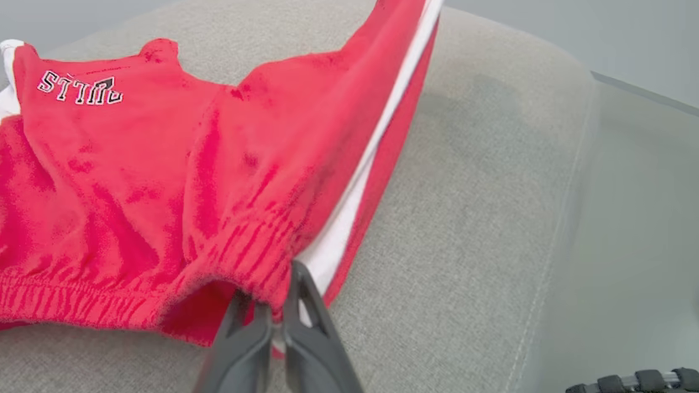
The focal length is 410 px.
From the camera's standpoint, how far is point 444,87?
406mm

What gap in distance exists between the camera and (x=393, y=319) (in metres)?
0.21

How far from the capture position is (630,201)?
2.787 feet

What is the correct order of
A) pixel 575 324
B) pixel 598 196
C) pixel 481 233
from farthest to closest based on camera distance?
1. pixel 598 196
2. pixel 575 324
3. pixel 481 233

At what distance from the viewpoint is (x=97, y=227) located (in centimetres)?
18.9

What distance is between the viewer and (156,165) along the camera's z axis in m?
0.24

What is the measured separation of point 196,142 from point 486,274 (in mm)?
188

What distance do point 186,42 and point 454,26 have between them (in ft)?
1.06

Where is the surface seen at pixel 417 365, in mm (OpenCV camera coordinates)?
(32, 81, 195)

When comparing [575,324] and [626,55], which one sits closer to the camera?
[575,324]

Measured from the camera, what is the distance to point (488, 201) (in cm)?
29.9

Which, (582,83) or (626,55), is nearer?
(582,83)

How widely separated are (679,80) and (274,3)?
3.409 ft

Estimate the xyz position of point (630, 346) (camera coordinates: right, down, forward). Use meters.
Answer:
(0.384, 0.207, 0.594)

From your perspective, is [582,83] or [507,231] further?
[582,83]

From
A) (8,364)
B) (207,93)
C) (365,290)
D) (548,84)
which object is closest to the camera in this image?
(8,364)

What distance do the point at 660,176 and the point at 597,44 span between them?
1.292 ft

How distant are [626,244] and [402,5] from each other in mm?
672

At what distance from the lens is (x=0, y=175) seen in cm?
20.0

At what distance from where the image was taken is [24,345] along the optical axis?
0.15 metres

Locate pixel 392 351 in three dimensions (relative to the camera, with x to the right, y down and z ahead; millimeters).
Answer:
(21, 76, 198)

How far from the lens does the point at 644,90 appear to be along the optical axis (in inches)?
45.18

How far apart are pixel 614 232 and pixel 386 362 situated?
0.72 m
